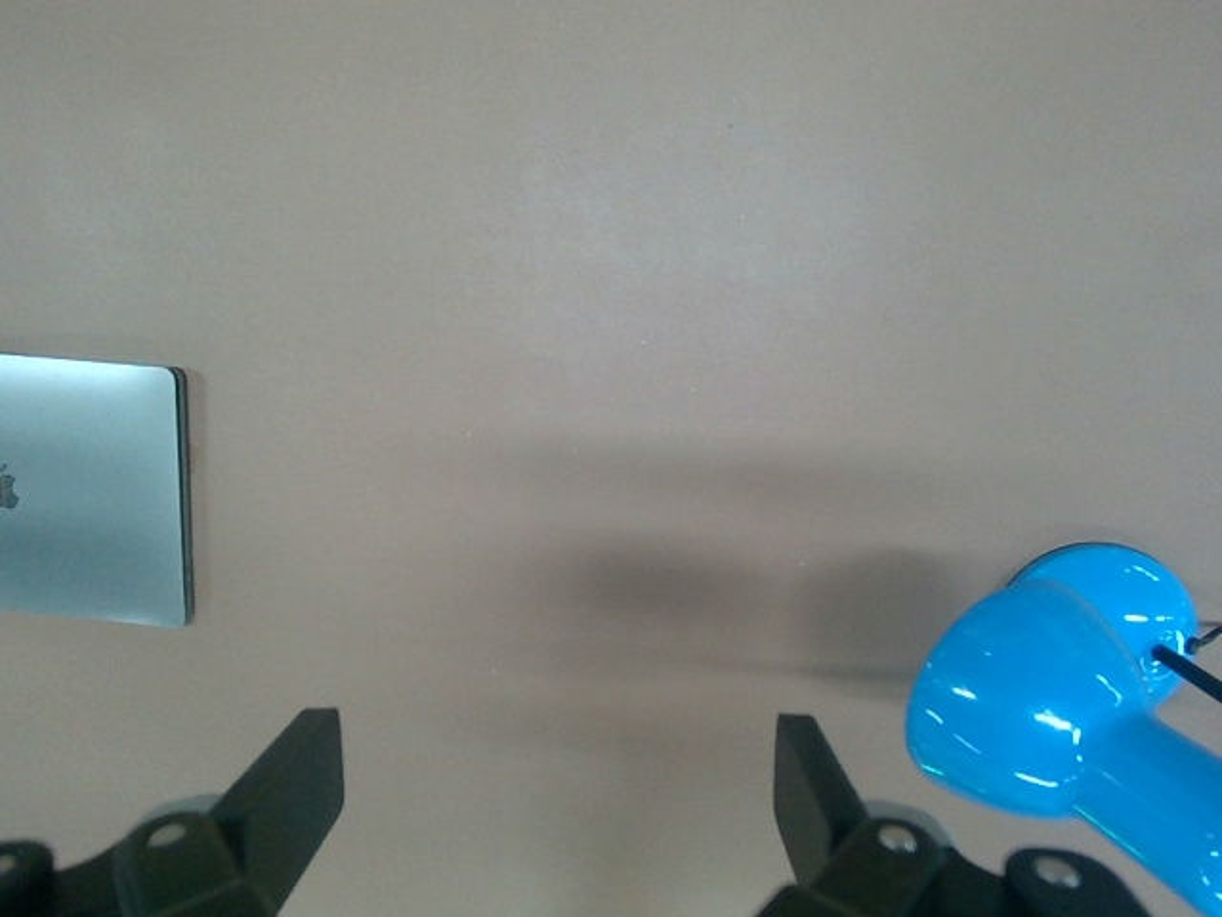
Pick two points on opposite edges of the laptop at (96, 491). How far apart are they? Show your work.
Physical size ≈ 21.0 cm
Opposite edges: (96, 362), (96, 618)
Apparent size = 618 - 362 = 256 px
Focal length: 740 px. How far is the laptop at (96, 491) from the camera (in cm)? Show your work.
Depth = focal length × physical size / apparent size = 740 × 21.0 / 256 = 60.7 cm
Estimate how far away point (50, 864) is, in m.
0.11
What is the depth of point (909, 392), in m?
0.52
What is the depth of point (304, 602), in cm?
59.2
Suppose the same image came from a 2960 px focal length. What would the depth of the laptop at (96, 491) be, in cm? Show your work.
Depth = focal length × physical size / apparent size = 2960 × 21.0 / 256 = 242.8 cm
